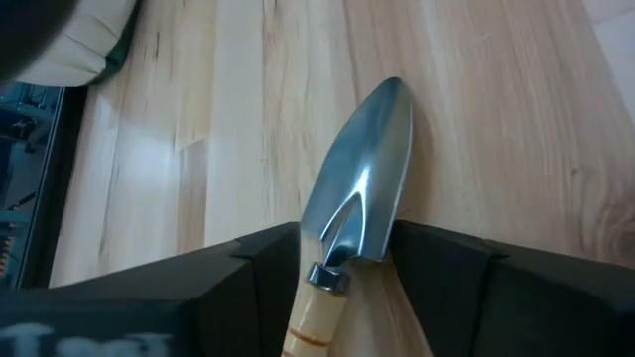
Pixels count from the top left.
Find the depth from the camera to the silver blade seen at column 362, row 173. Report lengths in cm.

10.3 centimetres.

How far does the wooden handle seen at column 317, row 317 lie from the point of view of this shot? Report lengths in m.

0.105 metres.

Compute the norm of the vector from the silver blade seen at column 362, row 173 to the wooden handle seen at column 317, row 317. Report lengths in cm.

4.9 centimetres.

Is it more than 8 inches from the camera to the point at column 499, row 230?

No.

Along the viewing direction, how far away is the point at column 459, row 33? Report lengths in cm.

11.2 centimetres.

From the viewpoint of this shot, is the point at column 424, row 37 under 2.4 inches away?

No.

